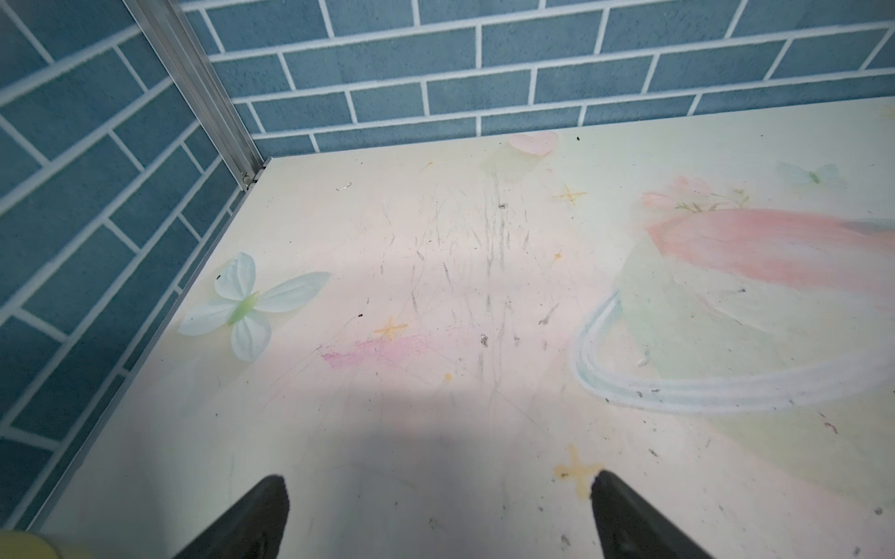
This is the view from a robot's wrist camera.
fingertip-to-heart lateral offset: right by 10.5 cm
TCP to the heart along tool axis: 31.1 cm
